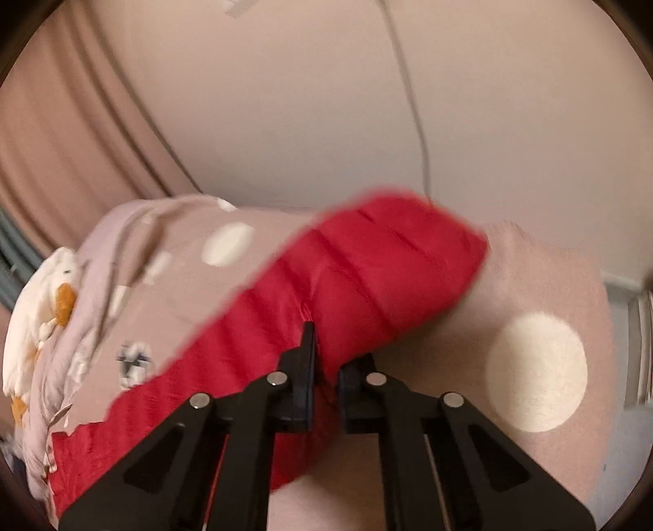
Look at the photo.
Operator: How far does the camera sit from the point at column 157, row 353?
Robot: The depth at the point at column 157, row 353 is 6.9 inches.
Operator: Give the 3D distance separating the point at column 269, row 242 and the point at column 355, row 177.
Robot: The distance separating the point at column 269, row 242 and the point at column 355, row 177 is roughly 17.7 inches.
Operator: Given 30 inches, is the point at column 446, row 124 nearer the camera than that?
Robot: Yes
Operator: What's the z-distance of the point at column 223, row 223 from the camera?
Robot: The distance from the camera to the point at column 223, row 223 is 11.1 inches.
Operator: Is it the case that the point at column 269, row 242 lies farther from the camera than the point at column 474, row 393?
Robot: Yes
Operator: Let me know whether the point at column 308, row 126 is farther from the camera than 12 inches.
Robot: Yes
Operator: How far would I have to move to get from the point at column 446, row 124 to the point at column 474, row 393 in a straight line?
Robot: As the crow flies, the point at column 446, row 124 to the point at column 474, row 393 is 17.8 inches.
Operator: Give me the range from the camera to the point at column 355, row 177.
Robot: The distance from the camera to the point at column 355, row 177 is 23.8 inches.
